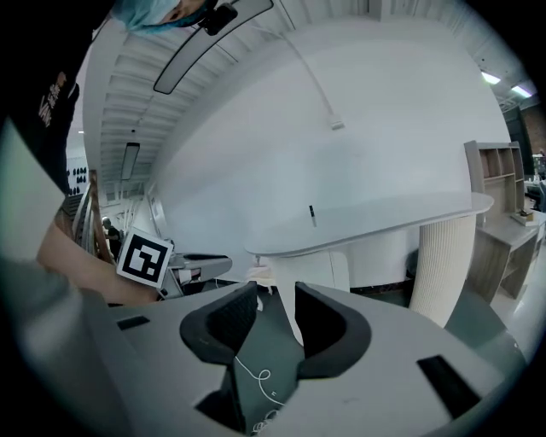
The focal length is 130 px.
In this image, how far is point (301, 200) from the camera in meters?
0.927

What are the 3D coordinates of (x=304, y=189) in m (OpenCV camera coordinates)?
(0.219, -0.214, 0.899)

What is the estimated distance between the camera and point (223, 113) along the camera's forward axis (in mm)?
1051

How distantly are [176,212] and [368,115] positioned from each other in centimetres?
263.9

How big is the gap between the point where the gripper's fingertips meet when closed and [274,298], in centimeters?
128.4

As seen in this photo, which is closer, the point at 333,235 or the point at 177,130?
the point at 333,235

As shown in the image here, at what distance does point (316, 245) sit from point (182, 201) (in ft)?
6.637

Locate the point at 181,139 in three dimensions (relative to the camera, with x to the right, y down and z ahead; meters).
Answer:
(-1.347, -1.145, 1.443)

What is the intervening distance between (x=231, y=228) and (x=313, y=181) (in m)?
0.915

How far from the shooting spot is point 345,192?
2.583 ft

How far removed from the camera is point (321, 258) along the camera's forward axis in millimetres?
451

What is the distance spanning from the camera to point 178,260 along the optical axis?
0.169 m

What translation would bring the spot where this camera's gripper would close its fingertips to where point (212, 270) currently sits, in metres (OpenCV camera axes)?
(-0.100, 0.036, 0.095)

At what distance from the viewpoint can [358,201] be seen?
2.500 ft

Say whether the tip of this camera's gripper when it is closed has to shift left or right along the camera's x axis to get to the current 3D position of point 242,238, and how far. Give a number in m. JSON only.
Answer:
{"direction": "left", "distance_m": 0.312}

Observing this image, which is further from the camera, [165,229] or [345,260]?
[165,229]

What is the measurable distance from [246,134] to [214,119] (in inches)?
21.37

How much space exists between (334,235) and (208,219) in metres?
1.443

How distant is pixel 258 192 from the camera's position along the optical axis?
1.069 m

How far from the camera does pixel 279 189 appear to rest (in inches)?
38.75

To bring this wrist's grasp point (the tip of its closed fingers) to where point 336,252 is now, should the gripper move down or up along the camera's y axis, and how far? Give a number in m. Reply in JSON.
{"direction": "down", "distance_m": 0.079}

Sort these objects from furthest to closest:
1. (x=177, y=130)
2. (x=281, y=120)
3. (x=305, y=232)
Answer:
(x=177, y=130), (x=281, y=120), (x=305, y=232)

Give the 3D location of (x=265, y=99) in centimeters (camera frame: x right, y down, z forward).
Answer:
(-7.5, -100.5, 85.2)

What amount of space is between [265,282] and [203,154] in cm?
146.9

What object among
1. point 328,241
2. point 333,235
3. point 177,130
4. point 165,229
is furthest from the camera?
point 165,229

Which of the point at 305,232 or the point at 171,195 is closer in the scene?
the point at 305,232

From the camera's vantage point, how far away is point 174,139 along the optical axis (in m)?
1.532
